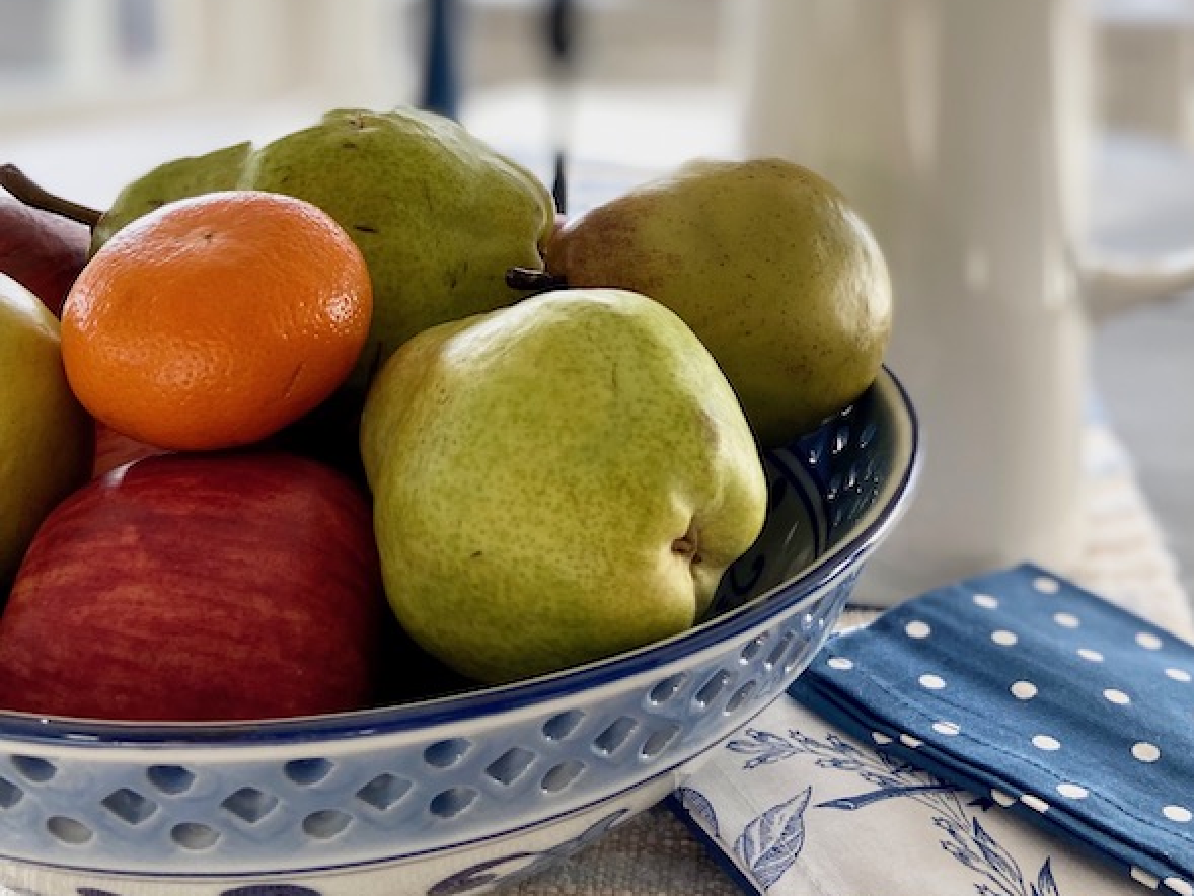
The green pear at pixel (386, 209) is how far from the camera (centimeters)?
about 57.0 centimeters

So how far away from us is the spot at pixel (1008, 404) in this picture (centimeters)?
about 67.1 centimeters

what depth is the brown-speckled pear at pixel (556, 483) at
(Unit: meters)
about 0.500 meters

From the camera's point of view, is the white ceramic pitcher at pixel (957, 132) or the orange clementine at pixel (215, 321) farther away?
the white ceramic pitcher

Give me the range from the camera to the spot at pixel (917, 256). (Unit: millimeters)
about 668 millimeters

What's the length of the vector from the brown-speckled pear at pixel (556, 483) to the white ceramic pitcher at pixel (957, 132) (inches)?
about 8.1 inches

